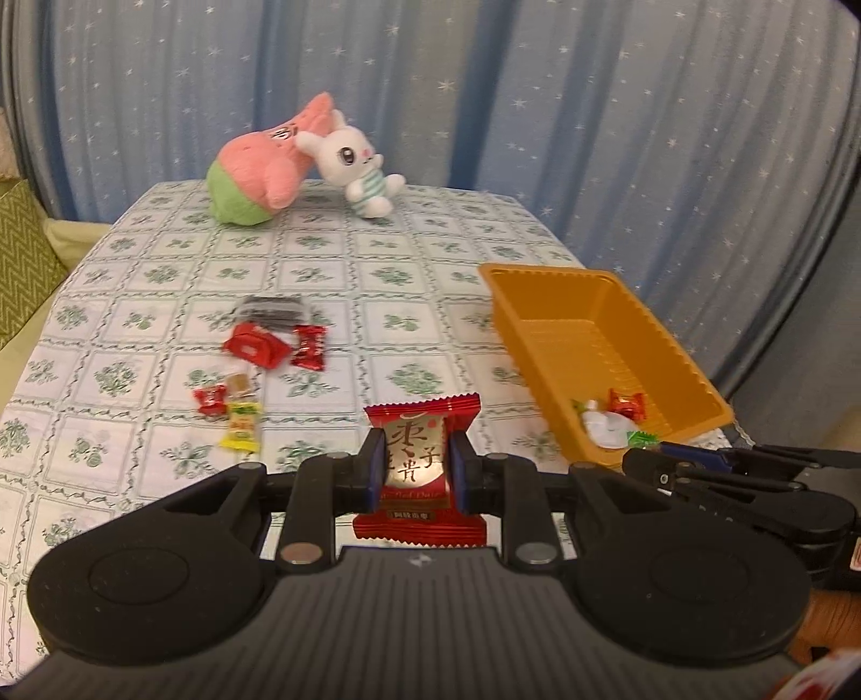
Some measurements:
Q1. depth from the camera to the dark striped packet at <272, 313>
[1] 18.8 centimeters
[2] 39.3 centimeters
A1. 2

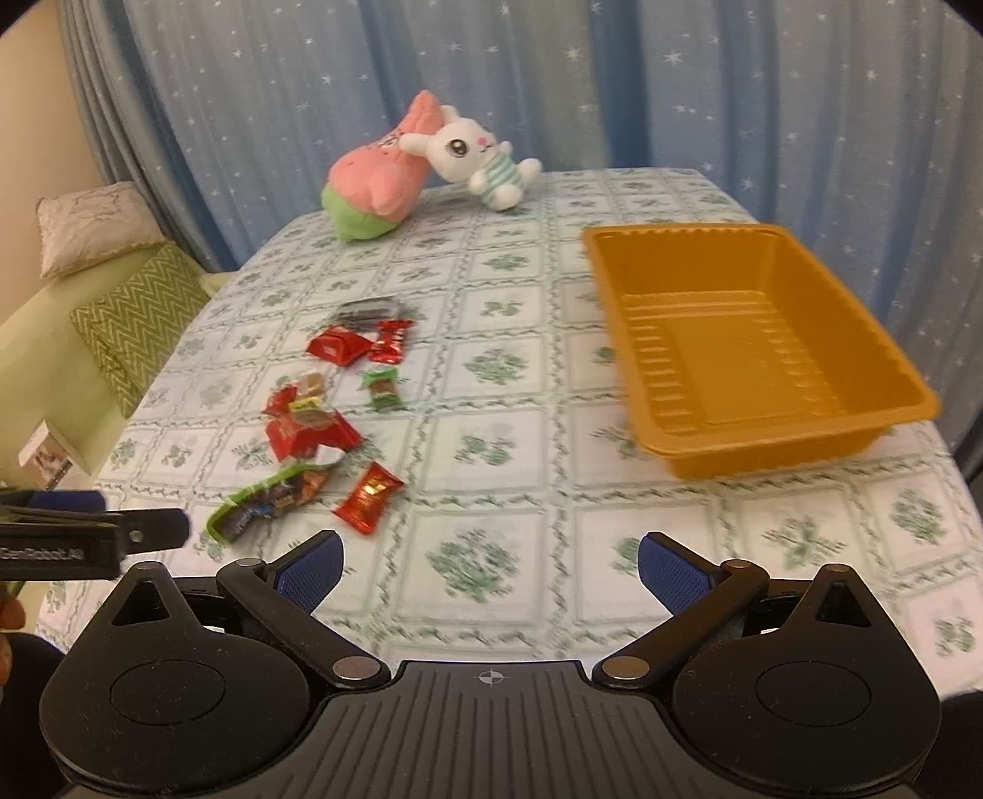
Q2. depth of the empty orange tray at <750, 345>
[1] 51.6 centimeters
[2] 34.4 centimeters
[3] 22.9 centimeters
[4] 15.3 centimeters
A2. 2

